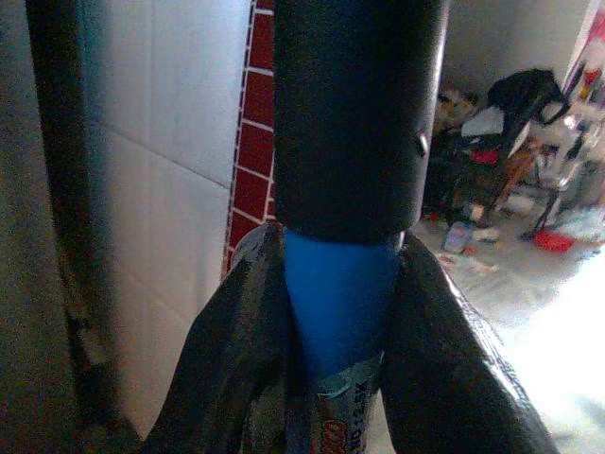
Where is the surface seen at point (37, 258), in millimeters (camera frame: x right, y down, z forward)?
(-389, 54, 562)

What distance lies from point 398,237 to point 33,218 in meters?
0.613

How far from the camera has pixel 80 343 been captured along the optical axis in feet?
2.384

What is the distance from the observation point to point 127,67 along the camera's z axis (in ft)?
1.658

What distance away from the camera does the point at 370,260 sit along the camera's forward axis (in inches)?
2.48

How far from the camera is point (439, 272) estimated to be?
0.070 m

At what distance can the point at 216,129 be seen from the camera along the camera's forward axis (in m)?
0.416

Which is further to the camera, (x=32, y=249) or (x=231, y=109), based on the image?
(x=32, y=249)

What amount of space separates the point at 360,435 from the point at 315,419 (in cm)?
1.0

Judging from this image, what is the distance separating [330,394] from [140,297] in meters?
0.633

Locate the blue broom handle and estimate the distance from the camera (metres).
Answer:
(338, 312), 0.066 metres

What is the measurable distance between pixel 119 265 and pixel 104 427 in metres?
0.423

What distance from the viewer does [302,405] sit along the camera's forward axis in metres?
0.078

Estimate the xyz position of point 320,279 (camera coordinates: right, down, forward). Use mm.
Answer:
(3, 10, 64)

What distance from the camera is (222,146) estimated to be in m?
0.415

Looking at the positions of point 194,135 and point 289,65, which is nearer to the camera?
point 289,65

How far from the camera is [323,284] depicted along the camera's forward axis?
6.4 cm

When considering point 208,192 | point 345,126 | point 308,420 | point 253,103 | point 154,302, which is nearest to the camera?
point 345,126
